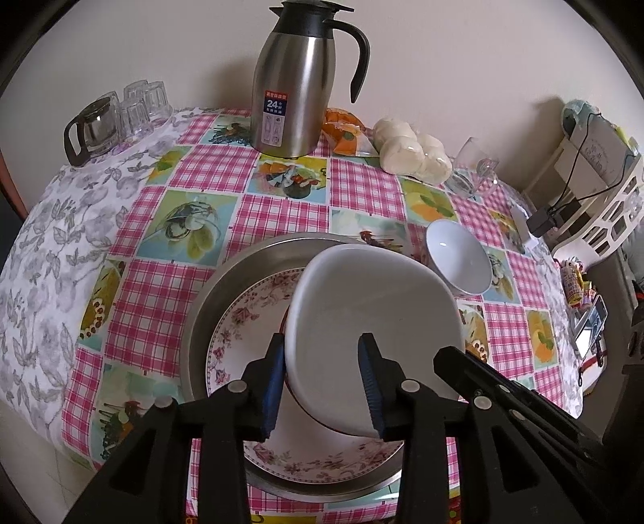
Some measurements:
I'd like to know how much farther the orange packet seen at (345, 131) is than the round metal tray seen at (226, 277) from where the camera is. Answer in centimeters. 18.7cm.
Need to know how much deeper the light blue bowl seen at (459, 258) is than the white square dish seen at (374, 322). Answer in centimeters. 15.5cm.
For this image, determine the depth of the steel thermos jug seen at (293, 84). Answer in centimeters. 26.8cm.
Which of the floral plate seen at (250, 318) and point (353, 236) is at the greater distance from the camera? Point (353, 236).
For this image, determine the depth of point (406, 205). Answer in centimeters. 37.7cm.
How far is the steel thermos jug seen at (293, 84) from the white square dish seen at (374, 322), in centimeters? 32.7cm.
How far into the scene is point (526, 222), counting from the camera, in centimeters? 43.3cm.
Which has the larger depth value, point (235, 229) or point (370, 355)? Point (235, 229).
